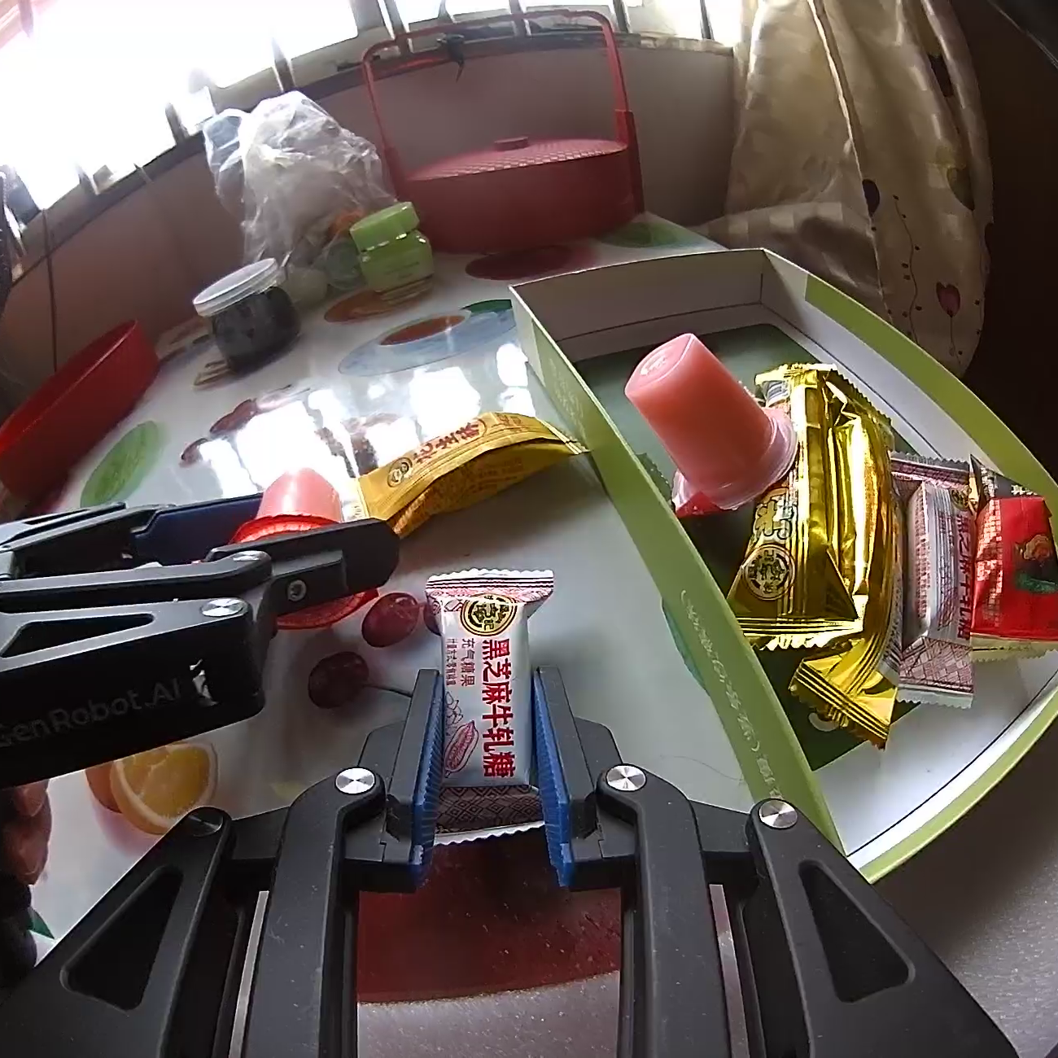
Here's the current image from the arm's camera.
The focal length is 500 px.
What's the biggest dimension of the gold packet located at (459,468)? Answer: 7.2 centimetres
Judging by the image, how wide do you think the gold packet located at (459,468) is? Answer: 2.6 centimetres
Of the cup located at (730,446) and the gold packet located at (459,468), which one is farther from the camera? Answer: The gold packet
